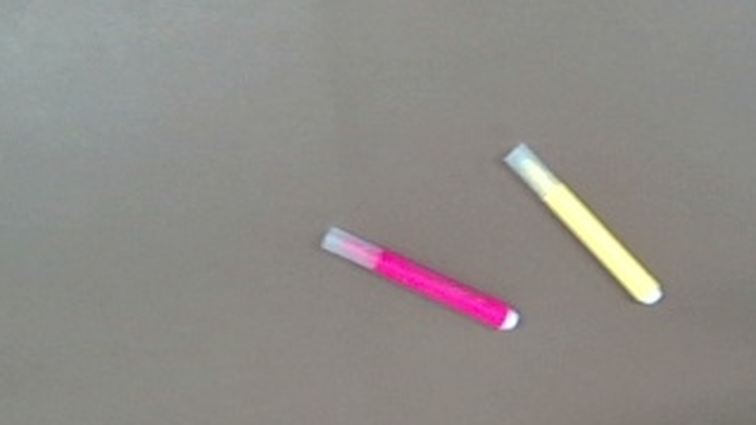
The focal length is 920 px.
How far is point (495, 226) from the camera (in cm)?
58.7
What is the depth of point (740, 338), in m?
0.605
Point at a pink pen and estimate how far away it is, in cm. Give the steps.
Position in the image: (388, 264)
Edges: (325, 235), (516, 324)
Apparent size = √((516 − 325)² + (324 − 235)²) = 211 px
Physical size ≈ 13.6 cm
Distance from the camera = focal length × physical size / apparent size = 920 × 13.6 / 211 = 59.3 cm
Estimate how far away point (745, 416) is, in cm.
61.9
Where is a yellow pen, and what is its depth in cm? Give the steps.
Position in the image: (564, 203)
Edges: (513, 149), (655, 299)
Apparent size = √((655 − 513)² + (299 − 149)²) = 207 px
Physical size ≈ 13.2 cm
Distance from the camera = focal length × physical size / apparent size = 920 × 13.2 / 207 = 58.7 cm
